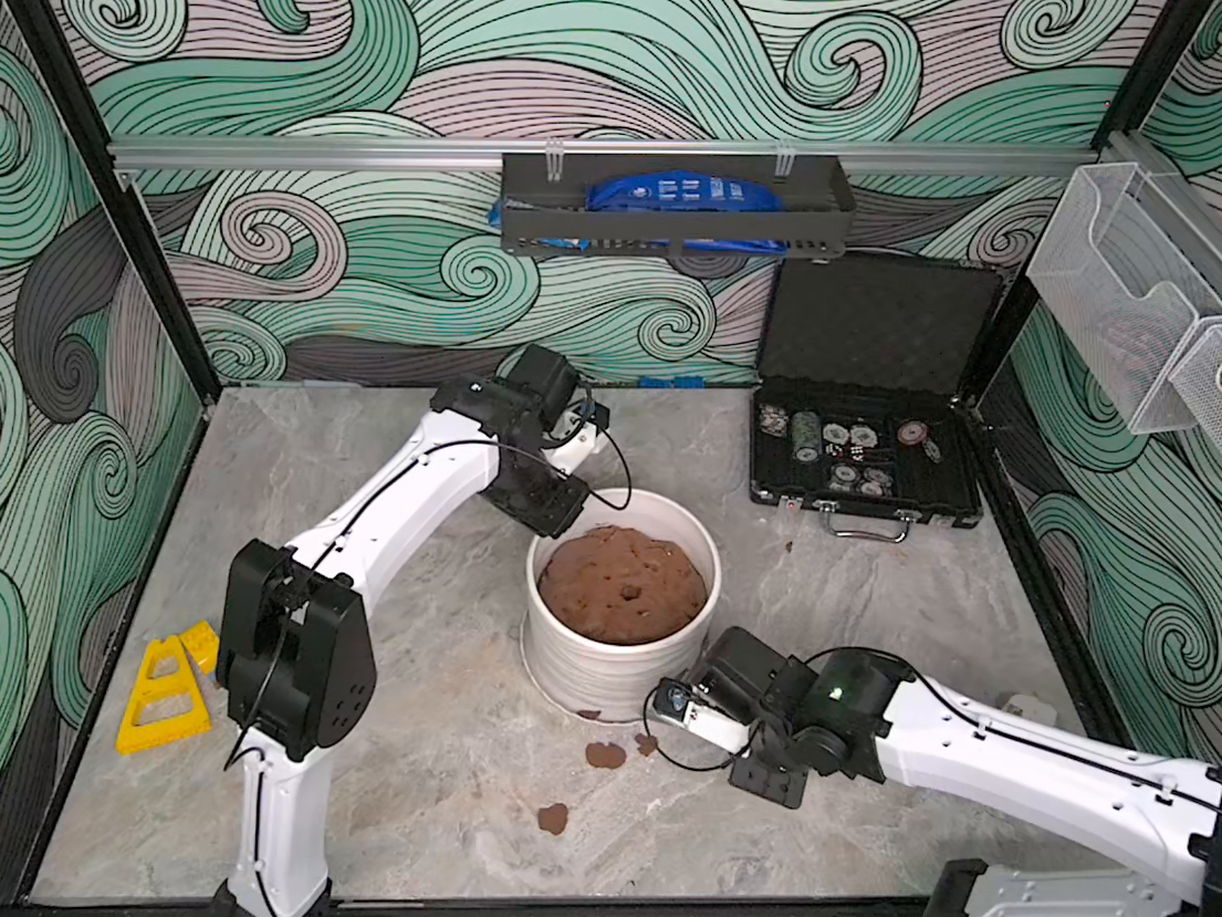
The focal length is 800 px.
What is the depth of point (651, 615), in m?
0.858
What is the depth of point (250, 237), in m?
1.073
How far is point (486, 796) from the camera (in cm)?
84.8
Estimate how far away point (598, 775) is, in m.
0.862
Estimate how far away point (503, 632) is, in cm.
97.0
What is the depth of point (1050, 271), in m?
0.982
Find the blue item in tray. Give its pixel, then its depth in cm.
(645, 191), 94.4 cm
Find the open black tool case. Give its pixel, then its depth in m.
(859, 419), 1.185 m
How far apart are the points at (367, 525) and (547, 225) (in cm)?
48.3
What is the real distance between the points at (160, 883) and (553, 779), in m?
0.399
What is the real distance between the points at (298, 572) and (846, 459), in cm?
83.1
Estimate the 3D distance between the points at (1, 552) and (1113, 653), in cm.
125.1
